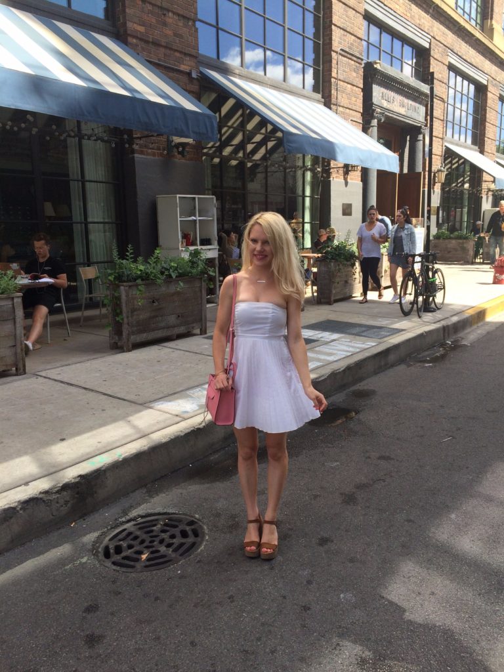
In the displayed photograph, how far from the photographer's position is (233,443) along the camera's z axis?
4.61 metres

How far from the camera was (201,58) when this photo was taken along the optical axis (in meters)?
10.7

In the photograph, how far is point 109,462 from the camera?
11.9 feet

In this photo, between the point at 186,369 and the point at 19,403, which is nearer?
the point at 19,403

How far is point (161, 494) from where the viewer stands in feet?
12.1

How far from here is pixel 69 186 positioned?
29.1 feet

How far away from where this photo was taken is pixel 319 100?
1423 cm

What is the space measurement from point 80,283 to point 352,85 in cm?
1002

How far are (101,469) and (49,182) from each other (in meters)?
6.40

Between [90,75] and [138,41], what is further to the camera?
[138,41]

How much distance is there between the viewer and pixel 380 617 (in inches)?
95.3

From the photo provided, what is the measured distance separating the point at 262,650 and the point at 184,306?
5.39 m

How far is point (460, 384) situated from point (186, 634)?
463 centimetres

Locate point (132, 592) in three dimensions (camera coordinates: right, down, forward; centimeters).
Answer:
(-58, 125, 265)

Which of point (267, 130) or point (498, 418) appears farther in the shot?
point (267, 130)

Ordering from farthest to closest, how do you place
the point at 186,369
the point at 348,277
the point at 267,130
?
the point at 267,130, the point at 348,277, the point at 186,369

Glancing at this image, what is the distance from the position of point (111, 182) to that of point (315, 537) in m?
7.88

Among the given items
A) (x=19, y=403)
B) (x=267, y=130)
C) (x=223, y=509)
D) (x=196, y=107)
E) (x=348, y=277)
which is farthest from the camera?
(x=267, y=130)

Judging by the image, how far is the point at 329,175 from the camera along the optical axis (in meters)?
14.5

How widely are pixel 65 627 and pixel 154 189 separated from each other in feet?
26.8

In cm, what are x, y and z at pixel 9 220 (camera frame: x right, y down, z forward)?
(-361, -173, 809)

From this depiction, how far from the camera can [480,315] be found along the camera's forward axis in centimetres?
990

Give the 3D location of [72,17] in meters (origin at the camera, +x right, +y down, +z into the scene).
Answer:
(-2.78, -4.93, 8.41)
